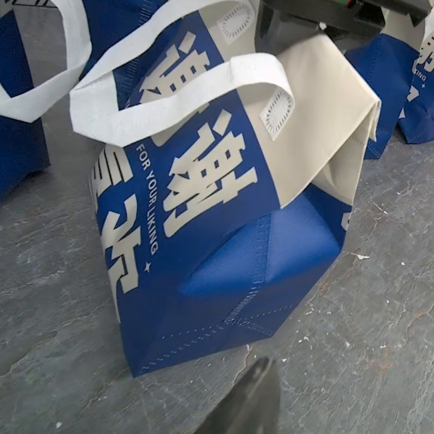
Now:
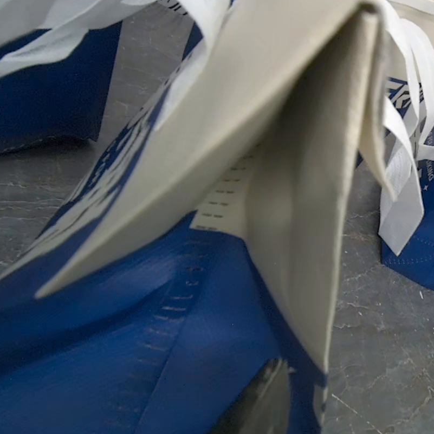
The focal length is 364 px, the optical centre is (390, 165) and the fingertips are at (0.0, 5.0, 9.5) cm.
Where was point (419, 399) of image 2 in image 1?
[370, 227]
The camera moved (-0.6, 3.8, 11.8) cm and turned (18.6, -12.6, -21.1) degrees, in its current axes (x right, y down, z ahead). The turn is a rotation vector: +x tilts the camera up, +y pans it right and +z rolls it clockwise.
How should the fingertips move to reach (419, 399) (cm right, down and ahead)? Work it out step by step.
In image 1: (370, 227)
Lens distortion: small, but non-square pixels can throw off triangulation
Estimated depth: about 31.8 cm
Right of the camera: about 2.5 cm
Down from the camera: about 19.1 cm
From the fingertips = (right, down, depth) - fingertips = (2.5, 19.1, 31.8) - (0.0, 5.0, 9.5) = (2.5, 14.1, 22.3) cm
Between the fingers? no
